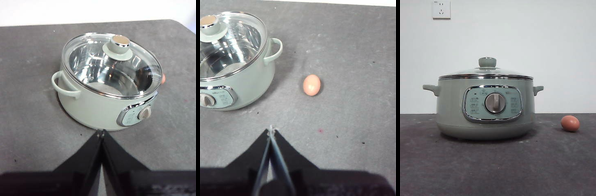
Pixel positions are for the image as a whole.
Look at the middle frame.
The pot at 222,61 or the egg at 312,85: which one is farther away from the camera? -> It's the pot.
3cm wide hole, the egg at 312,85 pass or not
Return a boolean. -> false
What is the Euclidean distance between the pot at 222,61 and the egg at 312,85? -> approx 268mm
